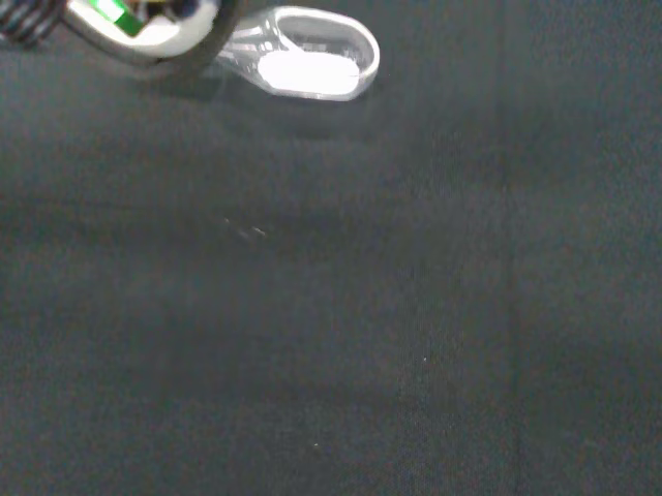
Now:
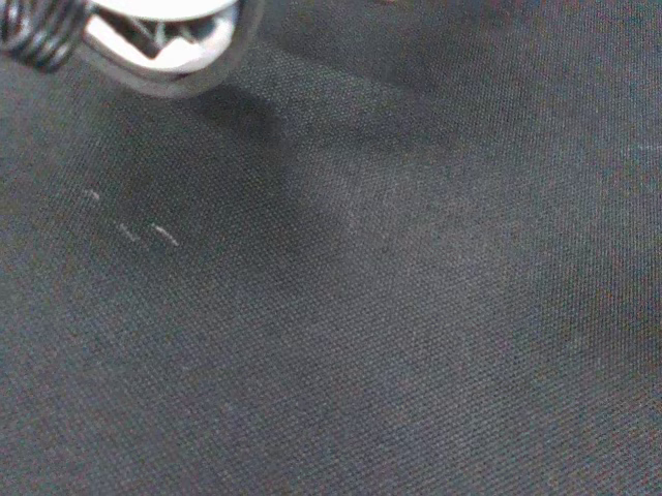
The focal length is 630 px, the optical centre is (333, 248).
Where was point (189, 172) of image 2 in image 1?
[265, 200]
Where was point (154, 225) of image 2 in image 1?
[254, 227]
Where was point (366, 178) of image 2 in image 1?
[347, 188]
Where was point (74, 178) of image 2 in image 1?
[215, 212]
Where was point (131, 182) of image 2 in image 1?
[240, 209]
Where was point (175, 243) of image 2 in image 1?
[265, 233]
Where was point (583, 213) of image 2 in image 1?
[456, 186]
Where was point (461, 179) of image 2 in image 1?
[394, 180]
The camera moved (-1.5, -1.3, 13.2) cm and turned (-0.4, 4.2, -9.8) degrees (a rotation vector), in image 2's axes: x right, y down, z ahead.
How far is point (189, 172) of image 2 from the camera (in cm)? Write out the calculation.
Match in image 1: (265, 200)
Lens distortion: small
With the camera's turn undone = (265, 200) rotated by (0.4, -4.2, 9.8) degrees = (228, 180)
Shift in x = 228 − 189 = 39 px
Pixels from centre = 228 − 333 = -105 px
Depth = (focal length × move right − pixels from centre × move ahead) / shift = (630 × (-1.5) − (-105) × 13.2) / 39 = (-945 − (-1386)) / 39 = 441 / 39 = 11.3 cm
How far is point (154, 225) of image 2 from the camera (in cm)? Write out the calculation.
Match in image 1: (254, 227)
Lens distortion: small
With the camera's turn undone = (254, 227) rotated by (0.4, -4.2, 9.8) degrees = (212, 205)
Shift in x = 212 − 154 = 58 px
Pixels from centre = 212 − 333 = -121 px
Depth = (focal length × move right − pixels from centre × move ahead) / shift = (630 × (-1.5) − (-121) × 13.2) / 58 = (-945 − (-1597.2)) / 58 = 652.2 / 58 = 11.2 cm
